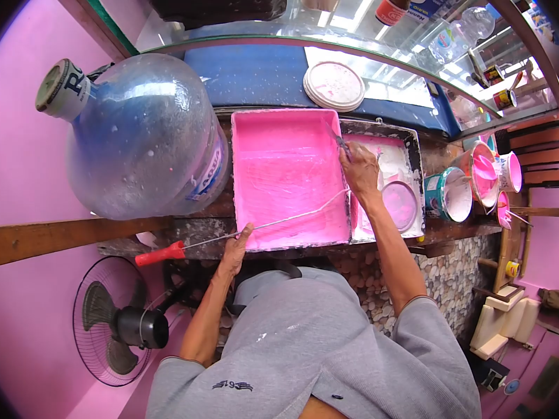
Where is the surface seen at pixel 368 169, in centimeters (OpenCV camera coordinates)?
(16.8, -7.7, 37.9)

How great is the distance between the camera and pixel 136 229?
37.5 cm

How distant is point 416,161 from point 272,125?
1.519 feet

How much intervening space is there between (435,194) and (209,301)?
0.66m

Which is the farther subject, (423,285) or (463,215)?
(463,215)

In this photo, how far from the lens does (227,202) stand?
1.893 ft

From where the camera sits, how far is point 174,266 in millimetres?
1252

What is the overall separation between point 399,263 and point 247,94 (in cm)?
56.5

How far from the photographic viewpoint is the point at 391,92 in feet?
2.84

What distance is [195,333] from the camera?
33.9cm

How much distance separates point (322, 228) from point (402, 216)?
274 millimetres

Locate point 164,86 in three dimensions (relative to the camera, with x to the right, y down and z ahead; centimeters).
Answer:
(-13.7, -14.8, 19.9)

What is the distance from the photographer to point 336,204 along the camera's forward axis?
1.776ft

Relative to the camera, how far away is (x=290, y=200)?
1.781 ft

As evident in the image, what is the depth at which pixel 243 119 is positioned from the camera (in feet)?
1.71

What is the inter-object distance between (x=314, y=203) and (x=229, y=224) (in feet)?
0.78

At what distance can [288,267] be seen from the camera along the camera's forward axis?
1.544ft

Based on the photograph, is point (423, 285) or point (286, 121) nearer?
point (423, 285)

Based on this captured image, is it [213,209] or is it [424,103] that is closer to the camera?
[213,209]

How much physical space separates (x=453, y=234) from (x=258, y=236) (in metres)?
0.77

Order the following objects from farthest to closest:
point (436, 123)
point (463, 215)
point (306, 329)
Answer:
point (436, 123) > point (463, 215) > point (306, 329)

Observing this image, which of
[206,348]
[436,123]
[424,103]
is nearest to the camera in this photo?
[206,348]

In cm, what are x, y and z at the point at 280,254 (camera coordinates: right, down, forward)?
(0.3, 11.6, 54.6)
